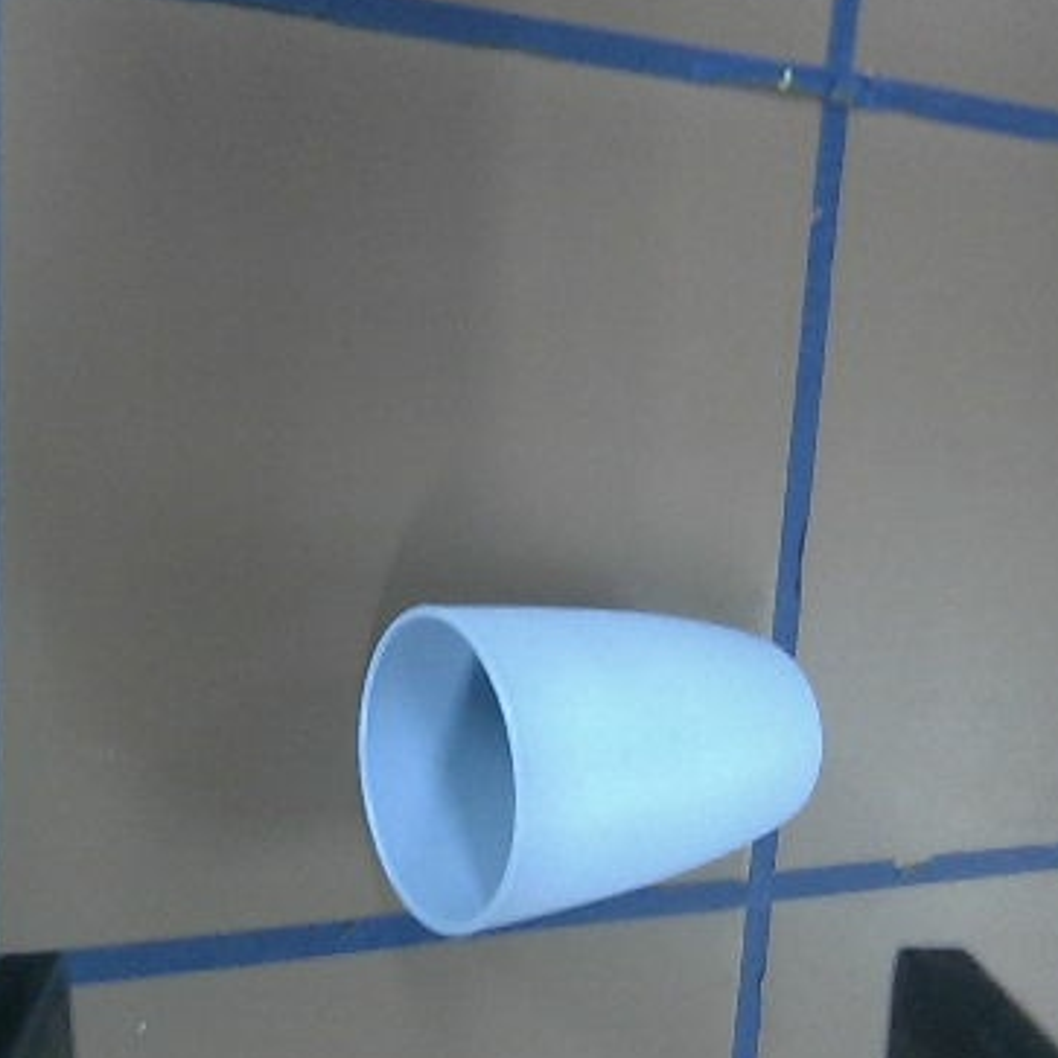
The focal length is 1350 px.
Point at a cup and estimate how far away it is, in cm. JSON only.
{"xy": [561, 756], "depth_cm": 28.6}
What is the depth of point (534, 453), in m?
0.36
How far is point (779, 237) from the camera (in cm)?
38.8
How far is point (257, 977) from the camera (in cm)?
34.2
